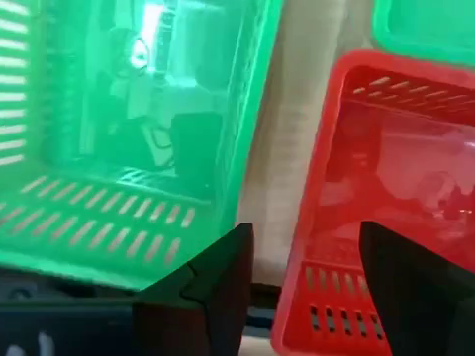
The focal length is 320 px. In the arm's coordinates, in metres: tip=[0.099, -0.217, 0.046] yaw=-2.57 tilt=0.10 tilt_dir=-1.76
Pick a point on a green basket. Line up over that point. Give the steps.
Green basket: pixel (107, 129)
Spot straight below the gripper: (289, 188)
Error right in the image ≈ -0.088 m
Error up in the image ≈ 0.032 m
Image right, in the arm's axes = (cos(yaw), sin(yaw)) = (cos(-2.57), sin(-2.57)) = (-0.841, -0.541)
Image up, in the arm's axes = (-sin(yaw), cos(yaw)) = (0.541, -0.841)
Move = error right * image right + error up * image up = -0.088 * (-0.841, -0.541) + 0.032 * (0.541, -0.841) = (0.091, 0.021) m
New position = tip + move = (0.099, -0.217) + (0.091, 0.021) = (0.190, -0.196) m
Distance to move = sqrt(0.091^2 + 0.021^2) = 0.093 m
Already lined up (within 0.02 m)? 0.093 >= 0.02, so no
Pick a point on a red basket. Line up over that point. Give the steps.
Red basket: pixel (441, 188)
Spot straight below the gripper: (289, 188)
Error right in the image ≈ 0.078 m
Error up in the image ≈ 0.000 m
Image right, in the arm's axes = (cos(yaw), sin(yaw)) = (cos(-2.57), sin(-2.57)) = (-0.841, -0.541)
Image up, in the arm's axes = (-sin(yaw), cos(yaw)) = (0.541, -0.841)
Move = error right * image right + error up * image up = 0.078 * (-0.841, -0.541) + 0.000 * (0.541, -0.841) = (-0.066, -0.042) m
New position = tip + move = (0.099, -0.217) + (-0.066, -0.042) = (0.033, -0.259) m
Distance to move = sqrt((-0.066)^2 + (-0.042)^2) = 0.078 m
Already lined up (within 0.02 m)? 0.078 >= 0.02, so no
